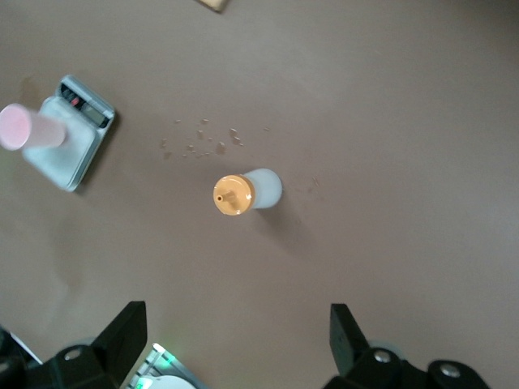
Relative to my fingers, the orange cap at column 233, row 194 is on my left.
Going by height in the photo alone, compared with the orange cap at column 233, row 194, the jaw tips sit lower.
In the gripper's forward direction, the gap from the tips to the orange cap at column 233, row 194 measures 9.7 inches.
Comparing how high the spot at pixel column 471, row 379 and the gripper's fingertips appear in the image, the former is lower.
